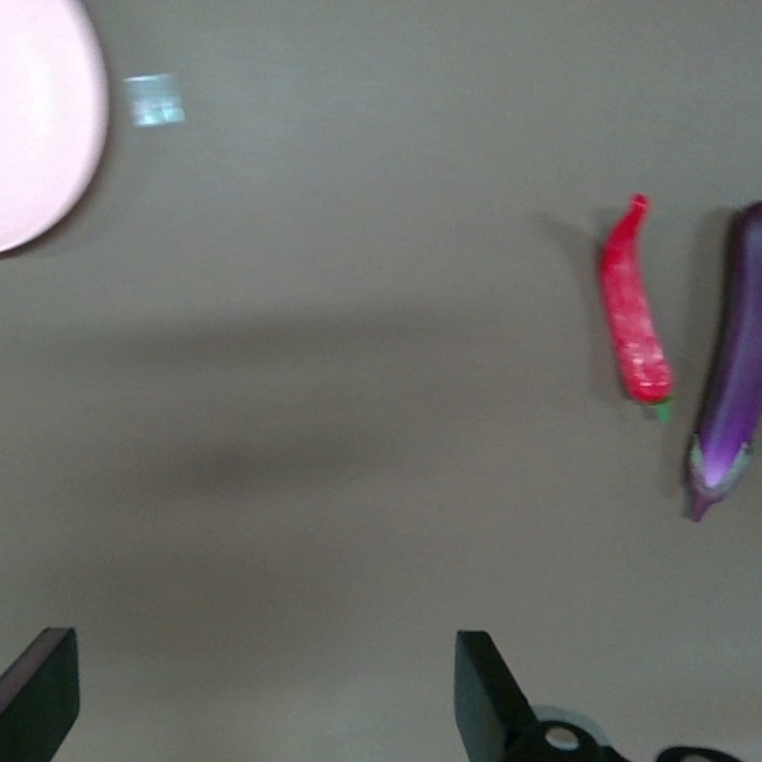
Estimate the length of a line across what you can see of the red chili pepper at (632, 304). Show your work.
Physical size ~ 14.0 cm
Opposite edges: (621, 220), (647, 405)
Size in the image = sqrt((647 - 621)**2 + (405 - 220)**2) = 187 px
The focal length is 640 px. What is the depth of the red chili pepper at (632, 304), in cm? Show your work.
Distance from the camera = focal length * physical size / size in the image = 640 * 14.0 / 187 = 47.9 cm
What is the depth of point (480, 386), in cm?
48.7
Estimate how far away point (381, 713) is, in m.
0.567
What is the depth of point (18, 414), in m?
0.461
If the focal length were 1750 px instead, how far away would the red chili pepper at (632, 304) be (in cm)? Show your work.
Distance from the camera = focal length * physical size / size in the image = 1750 * 14.0 / 187 = 131.0 cm
